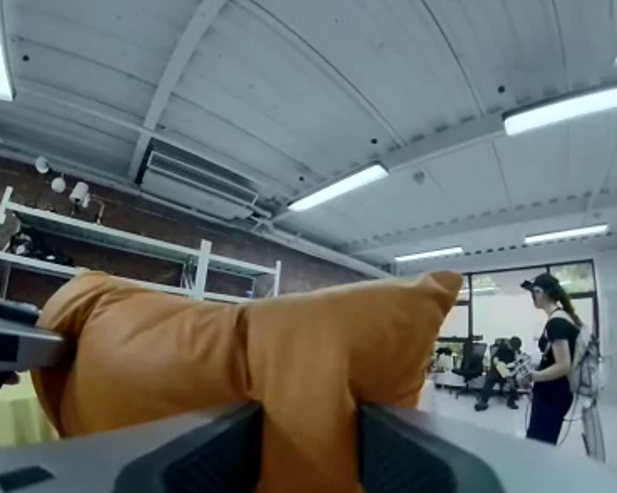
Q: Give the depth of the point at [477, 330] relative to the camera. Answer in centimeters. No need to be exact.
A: 373 centimeters.
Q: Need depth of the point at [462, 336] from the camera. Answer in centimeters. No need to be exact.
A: 405 centimeters.
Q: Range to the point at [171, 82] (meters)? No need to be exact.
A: 1.45 meters.
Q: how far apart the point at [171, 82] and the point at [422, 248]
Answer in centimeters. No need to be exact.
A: 413 centimeters.
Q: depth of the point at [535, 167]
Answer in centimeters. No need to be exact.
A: 209 centimeters.
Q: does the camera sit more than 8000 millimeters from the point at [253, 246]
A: Nope.
